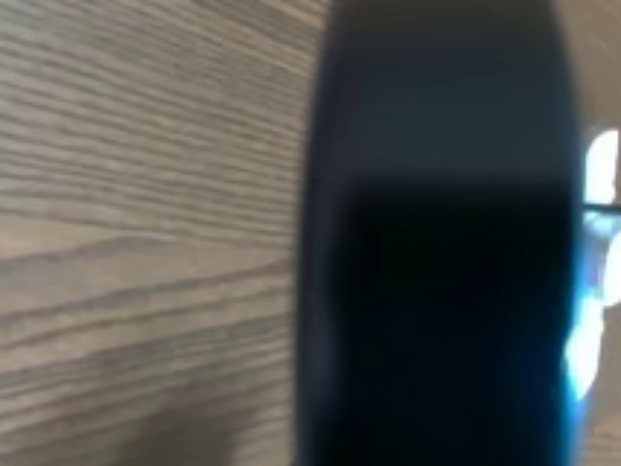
Compare the depth of point (395, 1) and point (607, 278); which is closer to the camera?
Answer:
That's point (395, 1).
is point (30, 74) more distant from the lens than point (51, 452)
(yes/no)
Answer:
No
I'd like to know which is nearer the camera: point (575, 24) or point (223, 240).
Answer:
Point (223, 240) is closer to the camera.
